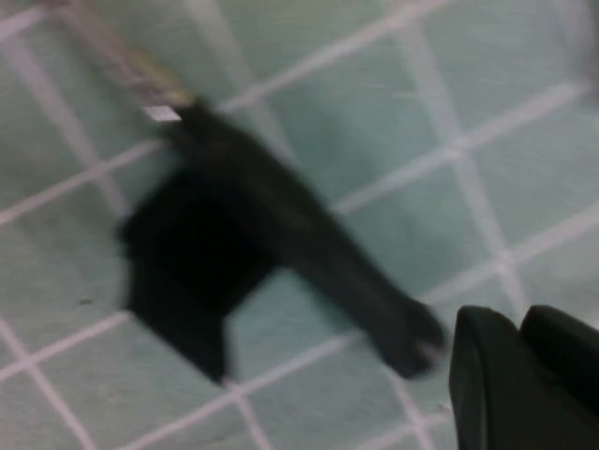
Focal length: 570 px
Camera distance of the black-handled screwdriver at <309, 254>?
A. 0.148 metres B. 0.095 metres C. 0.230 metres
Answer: A
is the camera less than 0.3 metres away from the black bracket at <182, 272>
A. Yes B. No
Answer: A
